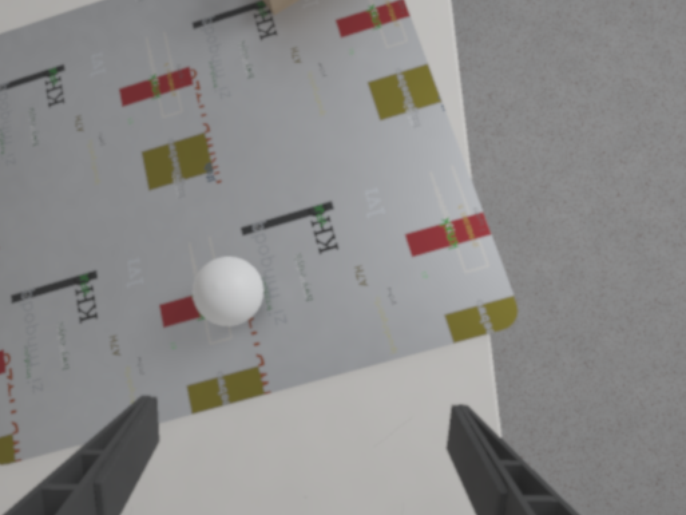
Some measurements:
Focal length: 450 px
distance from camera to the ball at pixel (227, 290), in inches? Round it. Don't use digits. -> ten inches
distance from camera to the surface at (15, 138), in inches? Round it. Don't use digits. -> thirteen inches
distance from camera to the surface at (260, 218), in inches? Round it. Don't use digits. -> twelve inches
